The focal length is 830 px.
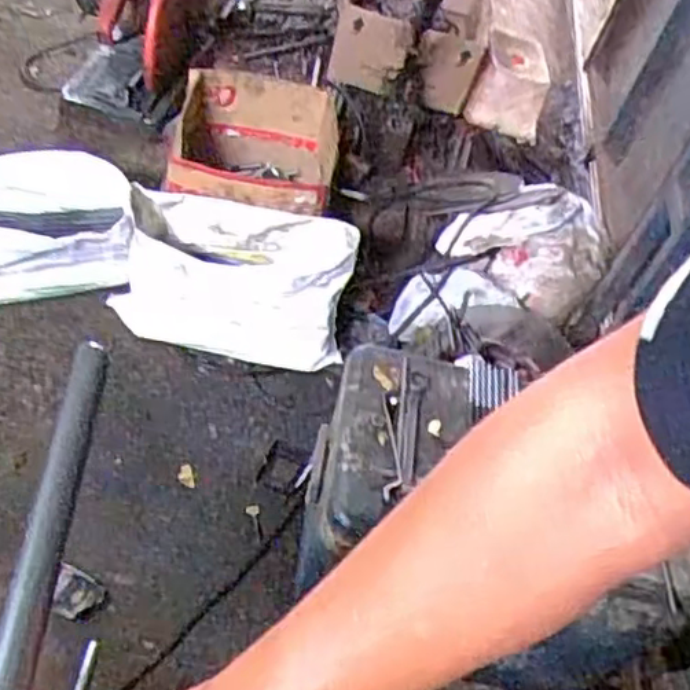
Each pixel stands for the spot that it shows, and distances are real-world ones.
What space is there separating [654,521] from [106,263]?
4.651 feet

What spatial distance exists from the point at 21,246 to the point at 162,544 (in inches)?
23.92

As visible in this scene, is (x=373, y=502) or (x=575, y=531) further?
(x=373, y=502)

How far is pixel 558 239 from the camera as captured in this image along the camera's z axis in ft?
5.662

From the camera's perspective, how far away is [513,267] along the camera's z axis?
1.695 metres

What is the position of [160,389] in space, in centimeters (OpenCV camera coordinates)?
(-34.9, 8.4, 156.1)

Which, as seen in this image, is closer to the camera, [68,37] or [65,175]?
[65,175]

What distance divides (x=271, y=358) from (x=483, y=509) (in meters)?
1.284

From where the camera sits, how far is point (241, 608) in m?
1.319

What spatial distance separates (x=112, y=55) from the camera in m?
2.132

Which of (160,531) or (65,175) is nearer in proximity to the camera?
(160,531)

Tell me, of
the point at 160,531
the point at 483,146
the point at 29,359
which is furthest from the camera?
the point at 483,146

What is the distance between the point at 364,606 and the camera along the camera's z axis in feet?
1.146

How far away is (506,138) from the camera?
2.275 m

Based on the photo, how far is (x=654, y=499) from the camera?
0.310 meters

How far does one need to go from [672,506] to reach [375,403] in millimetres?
825

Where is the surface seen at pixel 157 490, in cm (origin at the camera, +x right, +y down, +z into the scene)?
(-32.2, 24.9, 141.6)

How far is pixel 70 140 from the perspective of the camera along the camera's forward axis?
203.1 cm

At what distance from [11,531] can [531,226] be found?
3.725ft

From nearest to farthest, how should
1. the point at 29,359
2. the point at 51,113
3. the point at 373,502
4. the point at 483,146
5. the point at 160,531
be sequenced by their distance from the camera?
the point at 373,502 < the point at 160,531 < the point at 29,359 < the point at 51,113 < the point at 483,146

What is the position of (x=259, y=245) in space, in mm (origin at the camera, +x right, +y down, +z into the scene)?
(-158, -183, 1528)

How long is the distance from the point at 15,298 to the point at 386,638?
1.430m

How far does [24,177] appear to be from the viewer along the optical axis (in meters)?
1.582
